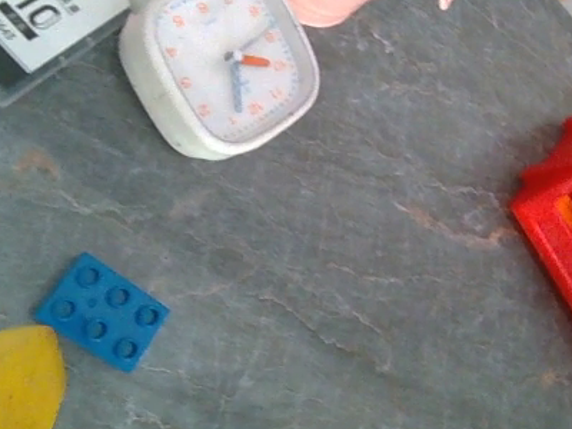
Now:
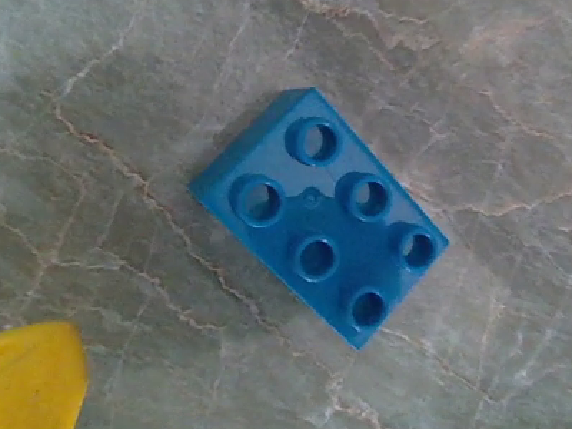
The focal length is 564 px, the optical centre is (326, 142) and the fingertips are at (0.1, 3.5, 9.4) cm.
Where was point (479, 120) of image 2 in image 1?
[188, 247]
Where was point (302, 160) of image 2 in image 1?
[84, 286]
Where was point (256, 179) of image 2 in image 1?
[63, 299]
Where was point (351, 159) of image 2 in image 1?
[108, 280]
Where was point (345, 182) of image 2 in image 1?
[108, 291]
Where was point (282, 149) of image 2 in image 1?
[73, 283]
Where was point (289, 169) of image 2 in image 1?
[78, 291]
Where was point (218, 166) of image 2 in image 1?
[44, 299]
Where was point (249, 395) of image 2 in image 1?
[81, 420]
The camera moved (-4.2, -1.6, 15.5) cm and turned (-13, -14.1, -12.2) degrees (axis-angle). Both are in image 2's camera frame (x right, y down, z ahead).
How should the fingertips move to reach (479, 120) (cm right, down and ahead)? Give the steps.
In image 1: (188, 247)
Lens distortion: small
Corrected for the turn = (188, 247) rotated by (13, 14.1, 12.2) degrees = (325, 101)
Parallax in x = 325 - 479 = -154 px
Pixels from centre = 325 - 326 = -1 px
Depth = (focal length * move right - pixels from centre * move ahead) / parallax = (564 * (-4.2) - (-1) * 15.5) / (-154) = (-2368.8 - (-15.5)) / (-154) = -2353.3 / (-154) = 15.3 cm
Right of the camera = (x - centre x) * depth / focal length = (479 - 326) * 15.3 / 564 = 4.2 cm
Down from the camera = (y - centre y) * depth / focal length = (120 - 142) * 15.3 / 564 = -0.6 cm
From the fingertips = (right, down, depth) - fingertips = (4.2, -0.6, 15.3) - (0.1, 3.5, 9.4) = (4.1, -4.1, 5.9) cm
Between the fingers? no
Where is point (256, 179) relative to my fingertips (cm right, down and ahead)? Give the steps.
In image 1: (63, 299)
Lens distortion: small
Corrected for the turn = (63, 299) rotated by (13, 14.1, 12.2) degrees = (210, 122)
Parallax in y = 122 - 179 = -57 px
Pixels from centre = 122 - 142 = -20 px
Depth = (focal length * move down - pixels from centre * move ahead) / parallax = (564 * (-1.6) - (-20) * 15.5) / (-57) = (-902.4 - (-310)) / (-57) = -592.4 / (-57) = 10.4 cm
Right of the camera = (x - centre x) * depth / focal length = (256 - 326) * 10.4 / 564 = -1.3 cm
Down from the camera = (y - centre y) * depth / focal length = (179 - 142) * 10.4 / 564 = 0.7 cm
From the fingertips = (right, down, depth) - fingertips = (-1.3, 0.7, 10.4) - (0.1, 3.5, 9.4) = (-1.4, -2.8, 1.0) cm
Between the fingers? no
